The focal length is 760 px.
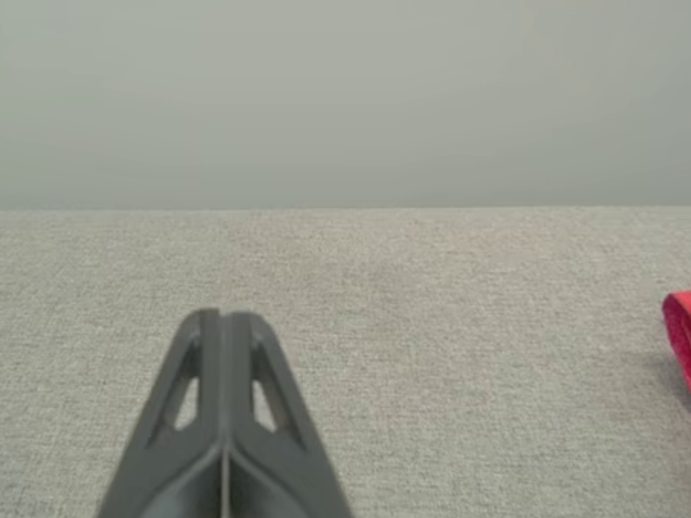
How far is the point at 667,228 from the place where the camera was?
46.0 cm

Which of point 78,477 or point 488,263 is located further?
point 488,263

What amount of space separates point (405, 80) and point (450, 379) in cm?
36.0

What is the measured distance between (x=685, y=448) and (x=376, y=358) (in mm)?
115

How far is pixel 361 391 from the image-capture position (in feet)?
1.000

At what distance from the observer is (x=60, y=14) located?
1.944 feet

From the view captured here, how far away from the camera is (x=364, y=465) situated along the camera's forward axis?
271 millimetres

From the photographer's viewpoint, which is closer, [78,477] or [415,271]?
[78,477]

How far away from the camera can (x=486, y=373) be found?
32.2 cm

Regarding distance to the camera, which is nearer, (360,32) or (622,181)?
(360,32)

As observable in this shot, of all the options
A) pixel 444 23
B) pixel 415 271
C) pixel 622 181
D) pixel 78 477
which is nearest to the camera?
pixel 78 477

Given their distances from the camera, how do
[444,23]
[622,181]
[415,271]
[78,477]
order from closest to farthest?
[78,477], [415,271], [444,23], [622,181]

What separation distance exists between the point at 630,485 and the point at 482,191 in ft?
1.379

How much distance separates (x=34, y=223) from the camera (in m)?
0.434

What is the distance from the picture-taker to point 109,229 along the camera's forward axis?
0.428 meters

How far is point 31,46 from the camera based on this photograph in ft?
1.989

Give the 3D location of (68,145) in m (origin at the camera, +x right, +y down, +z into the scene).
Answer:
(-0.252, -0.104, 0.653)

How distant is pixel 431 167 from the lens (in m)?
0.662

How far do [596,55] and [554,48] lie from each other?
0.032m

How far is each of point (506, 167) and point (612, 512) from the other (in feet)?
1.417

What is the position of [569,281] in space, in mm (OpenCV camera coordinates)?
(106, 11, 392)

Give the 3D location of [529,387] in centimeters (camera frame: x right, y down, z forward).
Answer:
(7.0, 5.1, 31.5)

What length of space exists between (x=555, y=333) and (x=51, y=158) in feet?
1.612
